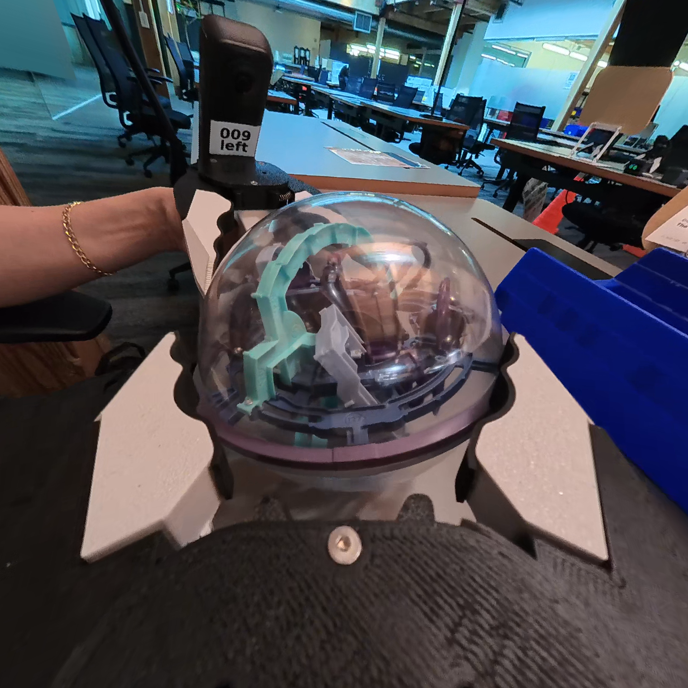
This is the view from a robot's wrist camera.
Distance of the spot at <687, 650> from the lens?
4.2 cm
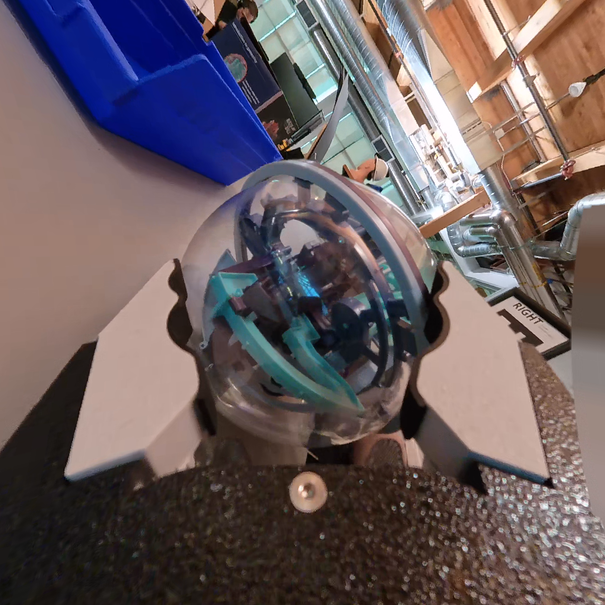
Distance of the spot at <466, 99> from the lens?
322.4 cm
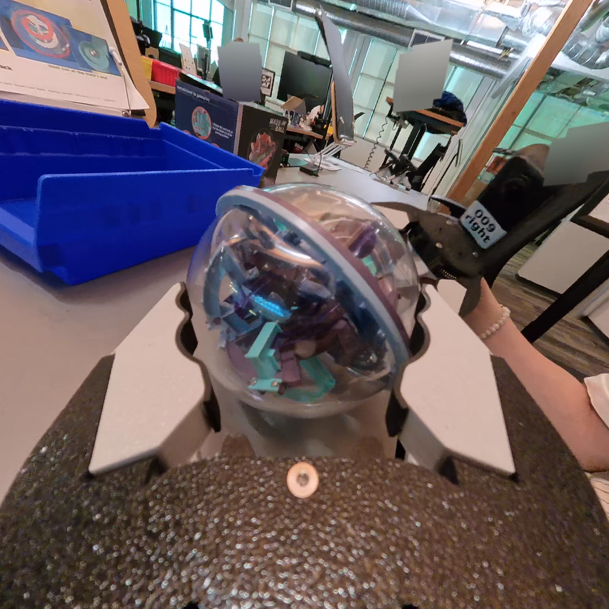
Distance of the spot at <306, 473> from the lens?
5.2 cm
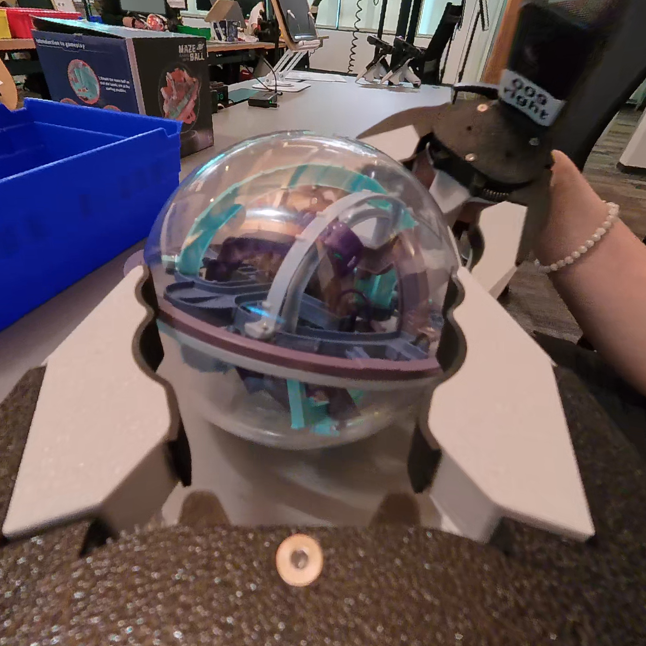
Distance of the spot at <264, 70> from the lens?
360.1 cm
